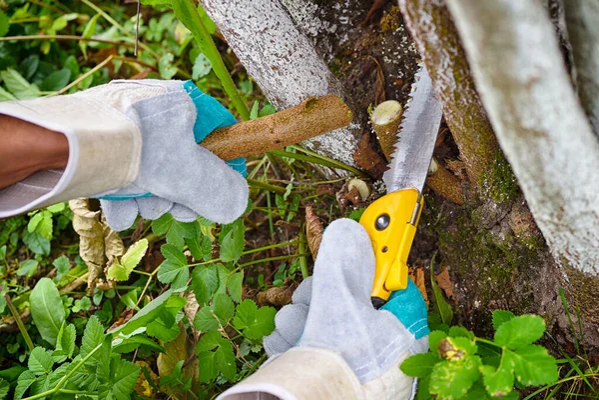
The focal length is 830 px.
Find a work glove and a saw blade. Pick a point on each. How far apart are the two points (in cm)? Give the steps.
Work glove: pixel (170, 170), depth ≈ 80.8 cm
Saw blade: pixel (415, 138), depth ≈ 91.7 cm
Difference across the image ≈ 25.9 cm
Depth difference = 91.7 - 80.8 = 10.9 cm
Straight-line distance = sqrt(difference across the image^2 + depth difference^2) = sqrt(25.9^2 + 10.9^2) = 28.1 cm
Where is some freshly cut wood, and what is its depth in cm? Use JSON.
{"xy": [280, 129], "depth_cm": 86.7}
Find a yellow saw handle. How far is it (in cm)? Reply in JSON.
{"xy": [392, 238], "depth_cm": 89.8}
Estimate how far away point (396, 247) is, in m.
0.899
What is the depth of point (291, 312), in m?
0.910
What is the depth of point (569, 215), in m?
0.741
